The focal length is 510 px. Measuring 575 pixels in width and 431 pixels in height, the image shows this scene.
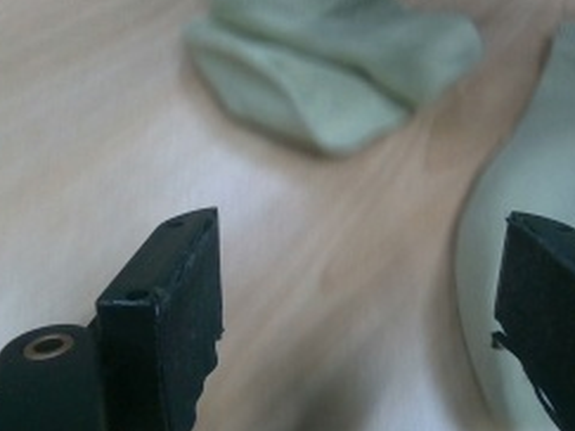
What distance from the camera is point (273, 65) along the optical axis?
16.9 centimetres

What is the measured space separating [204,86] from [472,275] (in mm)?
107

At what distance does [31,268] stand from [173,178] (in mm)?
45

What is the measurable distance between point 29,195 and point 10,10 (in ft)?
0.252

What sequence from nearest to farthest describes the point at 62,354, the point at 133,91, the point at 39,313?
1. the point at 62,354
2. the point at 39,313
3. the point at 133,91

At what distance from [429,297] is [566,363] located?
0.070 meters

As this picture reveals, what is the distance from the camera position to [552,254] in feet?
0.271

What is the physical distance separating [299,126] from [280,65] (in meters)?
0.021

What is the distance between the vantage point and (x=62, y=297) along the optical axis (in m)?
0.132

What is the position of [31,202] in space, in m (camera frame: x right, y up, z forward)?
(-0.070, 0.003, 0.144)

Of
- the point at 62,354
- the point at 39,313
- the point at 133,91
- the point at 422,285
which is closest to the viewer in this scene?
the point at 62,354

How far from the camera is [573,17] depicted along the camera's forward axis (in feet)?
0.774

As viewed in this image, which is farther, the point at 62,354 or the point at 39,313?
the point at 39,313

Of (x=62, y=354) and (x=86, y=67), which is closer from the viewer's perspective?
(x=62, y=354)

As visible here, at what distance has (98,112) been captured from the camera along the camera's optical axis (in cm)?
16.3

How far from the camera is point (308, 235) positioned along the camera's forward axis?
152mm

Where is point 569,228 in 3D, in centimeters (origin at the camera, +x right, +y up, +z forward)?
(5.2, -0.2, 9.2)

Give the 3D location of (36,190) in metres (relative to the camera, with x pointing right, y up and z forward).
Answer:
(-0.070, 0.007, 0.146)

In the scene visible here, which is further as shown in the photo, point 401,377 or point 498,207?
point 498,207

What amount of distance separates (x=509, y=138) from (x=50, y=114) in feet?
0.515

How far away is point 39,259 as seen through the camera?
13.6 centimetres

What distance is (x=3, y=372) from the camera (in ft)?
0.212

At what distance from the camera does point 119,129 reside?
16.1cm
